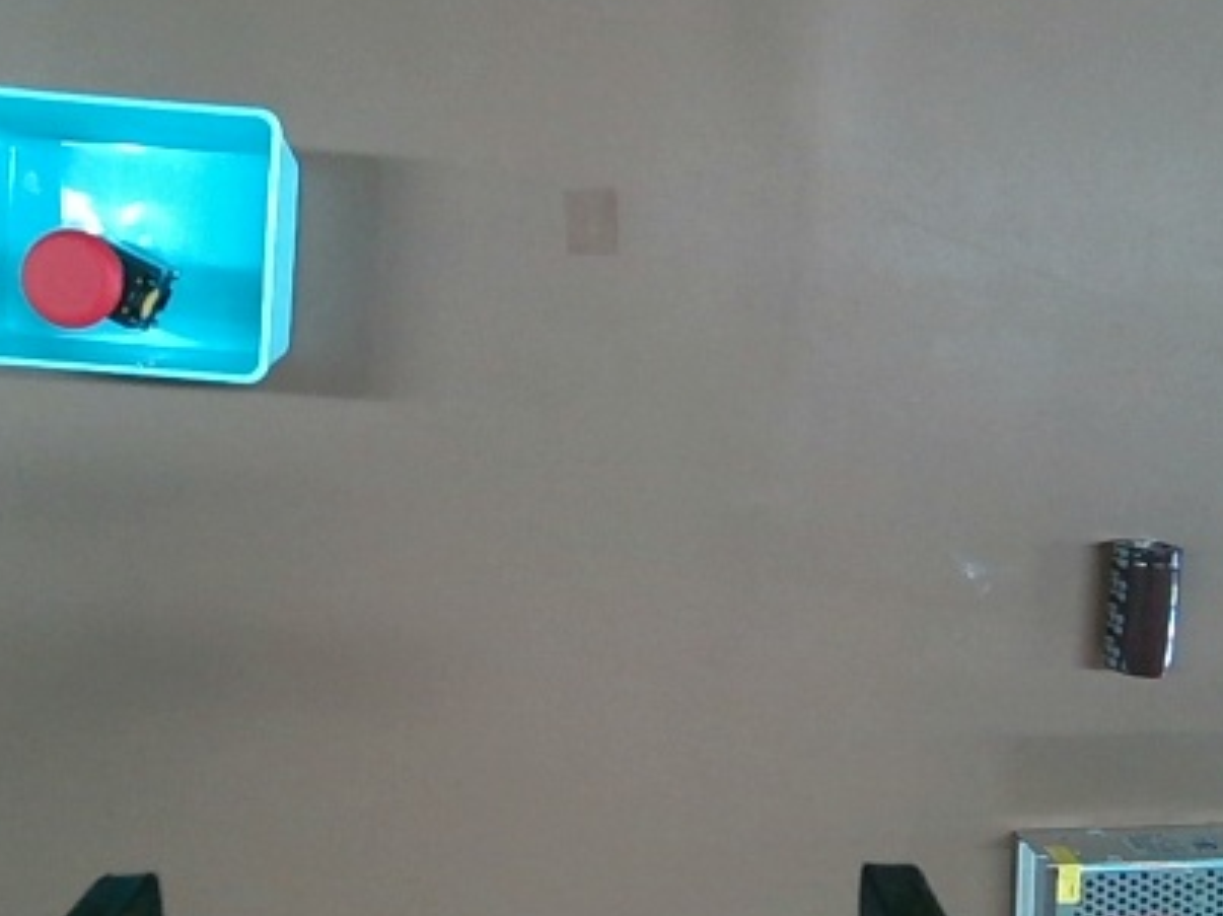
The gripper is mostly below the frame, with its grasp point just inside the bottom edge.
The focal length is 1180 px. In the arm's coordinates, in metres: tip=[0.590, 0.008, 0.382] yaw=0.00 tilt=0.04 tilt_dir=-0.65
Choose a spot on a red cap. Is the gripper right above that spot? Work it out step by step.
Red cap: pixel (74, 272)
Spot straight below the gripper: (546, 492)
Error right in the picture ≈ -0.180 m
Error up in the picture ≈ 0.102 m
Picture right, in the arm's axes = (cos(yaw), sin(yaw)) = (cos(0.00), sin(0.00)) = (1.000, 0.000)
Picture up, in the arm's axes = (-sin(yaw), cos(yaw)) = (0.000, 1.000)
Move = error right × picture right + error up × picture up = -0.180 × (1.000, 0.000) + 0.102 × (0.000, 1.000) = (-0.180, 0.102) m
Target = tip + move = (0.590, 0.008) + (-0.180, 0.102) = (0.410, 0.110) m
Distance to move = √((-0.180)² + 0.102²) = 0.207 m
Lined up (within 0.02 m)? 0.207 ≥ 0.02, so no
